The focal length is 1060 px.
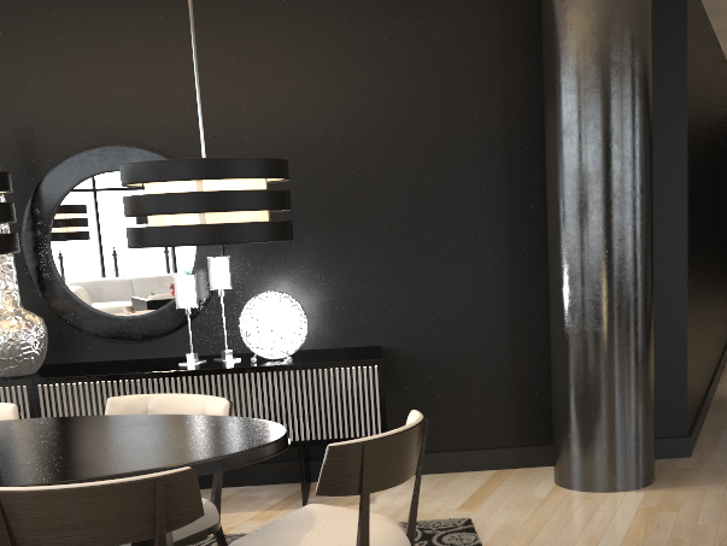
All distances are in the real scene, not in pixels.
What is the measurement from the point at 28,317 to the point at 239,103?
1.59m

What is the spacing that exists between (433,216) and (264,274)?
99 centimetres

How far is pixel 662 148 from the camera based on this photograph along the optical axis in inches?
238

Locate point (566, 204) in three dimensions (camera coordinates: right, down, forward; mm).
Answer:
(1029, -348, 5455)

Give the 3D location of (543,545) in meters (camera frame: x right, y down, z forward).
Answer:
(0.80, 1.21, 4.61)

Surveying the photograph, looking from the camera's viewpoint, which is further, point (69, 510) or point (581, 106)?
point (581, 106)

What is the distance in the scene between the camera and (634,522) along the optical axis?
16.0ft

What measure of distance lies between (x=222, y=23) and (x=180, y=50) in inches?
10.4

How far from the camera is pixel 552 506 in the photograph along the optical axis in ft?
17.2

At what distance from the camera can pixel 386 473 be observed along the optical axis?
3369mm

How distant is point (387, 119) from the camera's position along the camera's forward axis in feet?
19.7

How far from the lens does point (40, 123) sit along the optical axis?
600 centimetres

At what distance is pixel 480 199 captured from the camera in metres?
6.04

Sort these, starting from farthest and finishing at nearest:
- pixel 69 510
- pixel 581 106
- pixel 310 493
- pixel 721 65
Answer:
pixel 721 65 → pixel 310 493 → pixel 581 106 → pixel 69 510

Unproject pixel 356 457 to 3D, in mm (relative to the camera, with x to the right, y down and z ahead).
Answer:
(-25, 569, 3271)

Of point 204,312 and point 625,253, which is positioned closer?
point 625,253

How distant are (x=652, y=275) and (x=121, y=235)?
9.42ft

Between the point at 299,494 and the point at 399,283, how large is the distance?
1.31 meters

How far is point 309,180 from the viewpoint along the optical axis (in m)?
6.02

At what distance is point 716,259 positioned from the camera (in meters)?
8.62

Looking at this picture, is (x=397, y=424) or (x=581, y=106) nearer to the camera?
(x=581, y=106)

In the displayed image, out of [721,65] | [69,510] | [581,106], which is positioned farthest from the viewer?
[721,65]

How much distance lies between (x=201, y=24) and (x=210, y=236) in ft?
9.51
